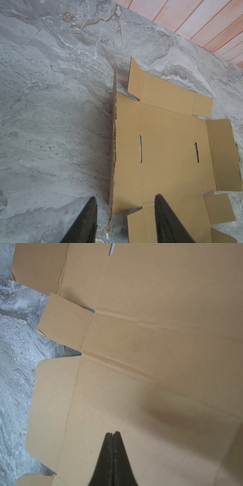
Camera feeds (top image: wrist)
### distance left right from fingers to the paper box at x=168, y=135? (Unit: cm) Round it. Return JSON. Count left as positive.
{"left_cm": -8}

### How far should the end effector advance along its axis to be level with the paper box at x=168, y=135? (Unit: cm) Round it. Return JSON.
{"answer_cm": 15}

